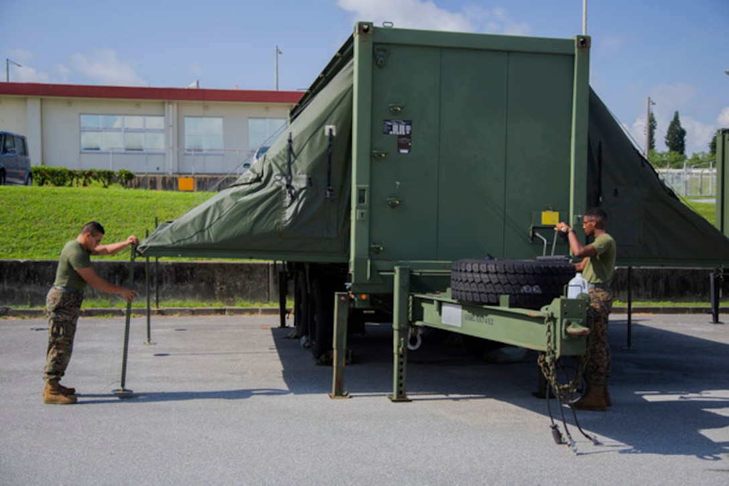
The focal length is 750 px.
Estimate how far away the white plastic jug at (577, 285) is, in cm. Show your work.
Endpoints: (577, 272), (577, 298)
True size ≈ 20.0 cm
Apparent size = 298 - 272 = 26 px
Depth = focal length * true size / apparent size = 750 * 20.0 / 26 = 576.9 cm
